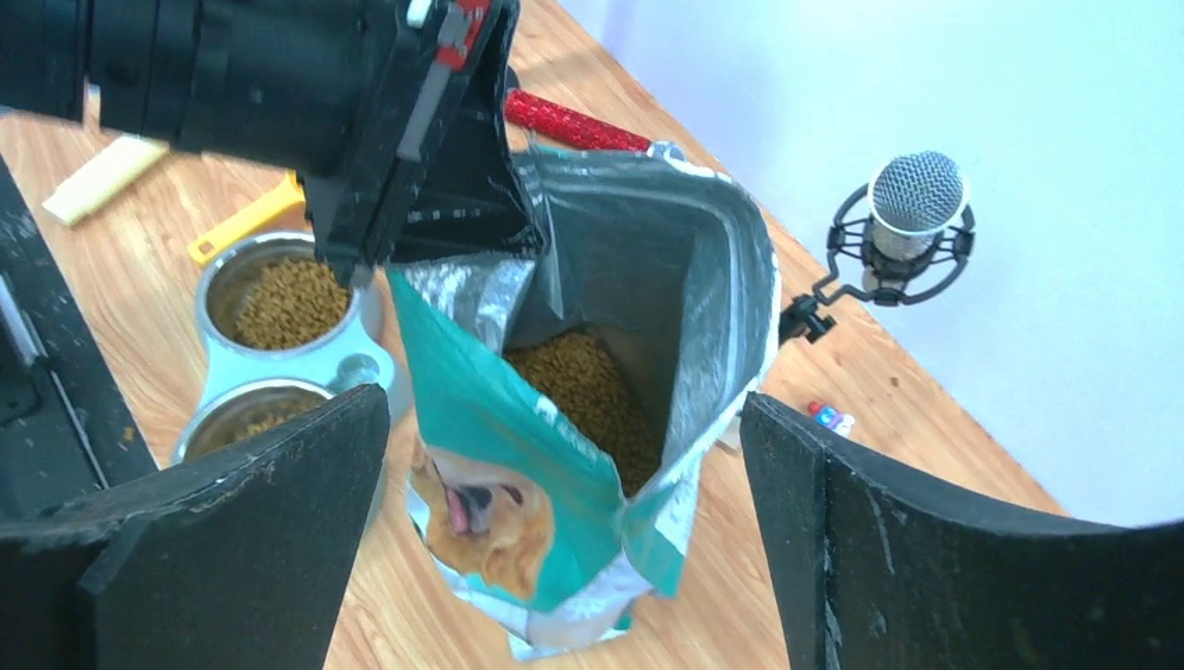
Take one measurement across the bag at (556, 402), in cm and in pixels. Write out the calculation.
Physical size ≈ 12.1 cm
Opposite edges: (418, 414), (755, 386)
Size in pixels = √((755 - 418)² + (414 - 386)²) = 338 px
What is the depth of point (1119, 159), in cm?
47.8
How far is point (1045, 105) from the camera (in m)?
0.498
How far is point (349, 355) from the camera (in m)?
0.506
